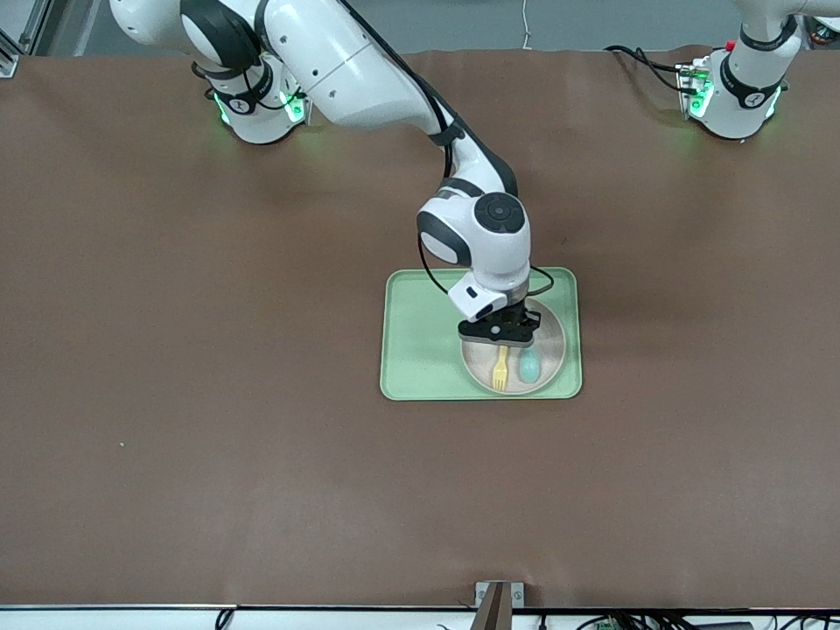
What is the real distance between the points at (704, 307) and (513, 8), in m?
1.949
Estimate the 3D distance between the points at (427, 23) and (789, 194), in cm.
189.1
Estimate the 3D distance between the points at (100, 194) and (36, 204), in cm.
14.0
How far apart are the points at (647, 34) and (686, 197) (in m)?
1.587
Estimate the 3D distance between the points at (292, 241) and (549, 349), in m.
0.585
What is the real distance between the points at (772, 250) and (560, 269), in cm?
44.0
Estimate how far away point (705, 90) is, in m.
1.263
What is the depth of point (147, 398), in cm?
110.1
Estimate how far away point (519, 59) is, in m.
1.364
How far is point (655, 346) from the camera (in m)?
1.112
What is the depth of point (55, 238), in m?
1.223
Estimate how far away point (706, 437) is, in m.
1.053
